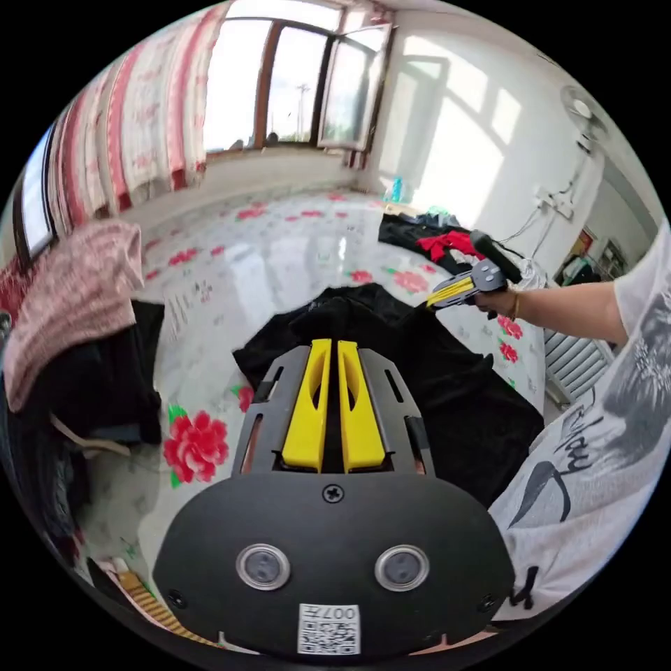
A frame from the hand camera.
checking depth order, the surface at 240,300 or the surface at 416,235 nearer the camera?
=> The surface at 240,300
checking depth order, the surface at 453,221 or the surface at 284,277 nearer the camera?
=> The surface at 284,277
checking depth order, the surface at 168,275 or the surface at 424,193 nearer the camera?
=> The surface at 168,275
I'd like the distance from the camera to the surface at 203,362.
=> ~439 millimetres
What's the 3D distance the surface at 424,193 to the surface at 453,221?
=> ~689 millimetres
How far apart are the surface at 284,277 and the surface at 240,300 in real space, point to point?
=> ~187 millimetres
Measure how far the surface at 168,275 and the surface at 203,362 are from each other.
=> ~602 millimetres
